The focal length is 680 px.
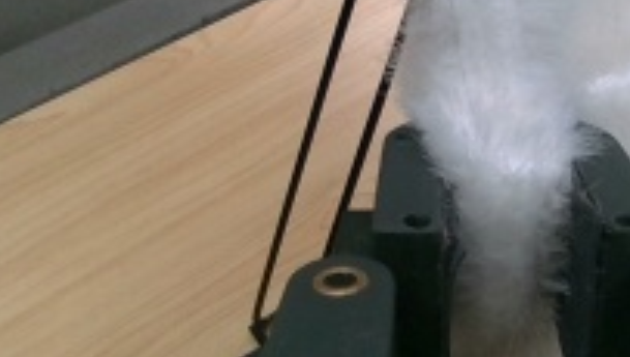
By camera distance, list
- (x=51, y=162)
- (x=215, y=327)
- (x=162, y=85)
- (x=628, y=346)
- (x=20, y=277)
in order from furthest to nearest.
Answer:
(x=162, y=85)
(x=51, y=162)
(x=20, y=277)
(x=215, y=327)
(x=628, y=346)

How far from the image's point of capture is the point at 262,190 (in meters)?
0.354

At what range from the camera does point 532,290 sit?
0.307 feet

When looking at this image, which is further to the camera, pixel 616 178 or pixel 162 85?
pixel 162 85

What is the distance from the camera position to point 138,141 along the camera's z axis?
1.293 ft

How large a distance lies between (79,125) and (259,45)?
0.376 ft

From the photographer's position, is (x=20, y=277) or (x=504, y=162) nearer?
(x=504, y=162)

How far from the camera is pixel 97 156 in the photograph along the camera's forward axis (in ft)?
1.282

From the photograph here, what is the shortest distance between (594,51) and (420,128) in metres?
0.027

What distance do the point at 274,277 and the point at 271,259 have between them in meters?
0.045

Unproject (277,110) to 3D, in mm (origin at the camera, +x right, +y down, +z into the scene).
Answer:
(-20, -39, 391)

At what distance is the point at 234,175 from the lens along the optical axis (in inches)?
14.33

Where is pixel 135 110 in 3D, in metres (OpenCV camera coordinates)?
(-0.102, -0.040, 0.412)

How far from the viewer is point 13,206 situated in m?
0.377

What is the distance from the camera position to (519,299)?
0.311 feet

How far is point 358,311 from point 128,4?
63.02 inches

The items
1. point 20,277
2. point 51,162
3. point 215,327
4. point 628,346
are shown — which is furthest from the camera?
point 51,162

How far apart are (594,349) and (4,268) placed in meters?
0.328

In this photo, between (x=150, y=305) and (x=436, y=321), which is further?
(x=150, y=305)

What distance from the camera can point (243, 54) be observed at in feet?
1.413

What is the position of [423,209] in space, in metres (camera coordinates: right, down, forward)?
(0.013, 0.004, 0.079)

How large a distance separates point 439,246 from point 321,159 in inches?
11.27

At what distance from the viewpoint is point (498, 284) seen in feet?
0.307
